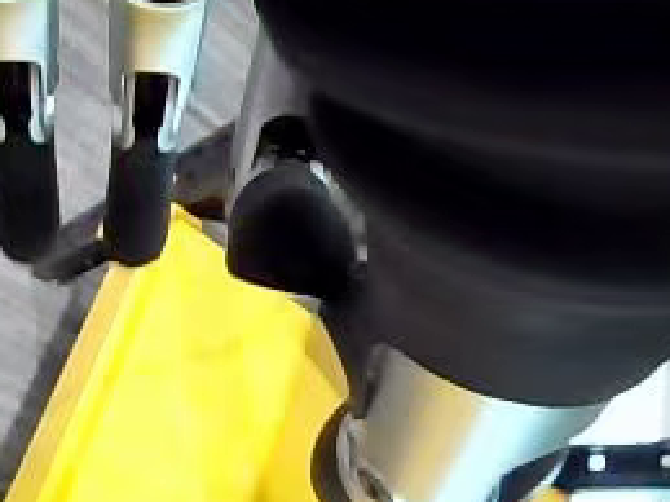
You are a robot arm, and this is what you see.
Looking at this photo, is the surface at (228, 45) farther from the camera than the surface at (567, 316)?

yep

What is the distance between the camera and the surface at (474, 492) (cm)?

roughly 10.5 centimeters

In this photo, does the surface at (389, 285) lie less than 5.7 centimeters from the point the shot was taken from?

nope

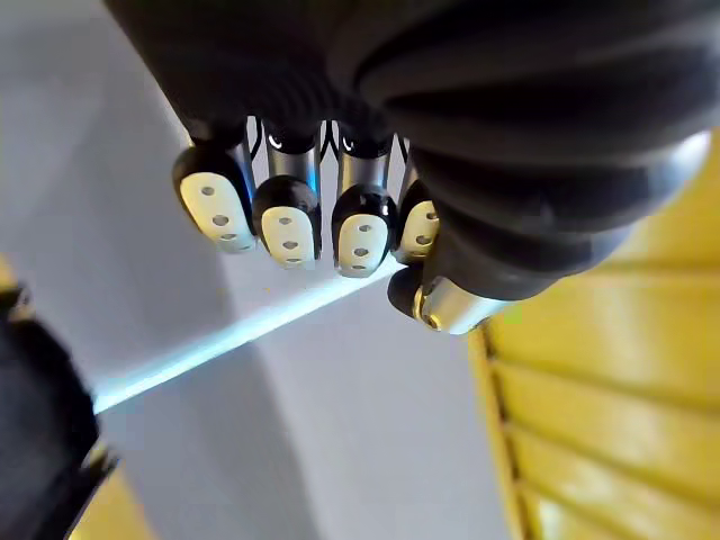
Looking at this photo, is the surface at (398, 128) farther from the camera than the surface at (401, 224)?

nope

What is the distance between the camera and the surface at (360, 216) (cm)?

roughly 11.2 centimeters

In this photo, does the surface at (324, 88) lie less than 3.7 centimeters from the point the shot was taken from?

nope

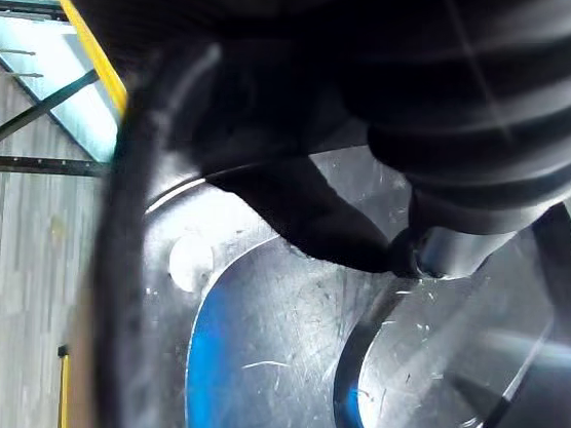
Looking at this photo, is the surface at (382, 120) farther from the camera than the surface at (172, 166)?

nope

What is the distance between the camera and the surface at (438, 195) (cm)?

roughly 7.0 centimeters

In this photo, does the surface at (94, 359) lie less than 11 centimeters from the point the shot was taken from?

yep

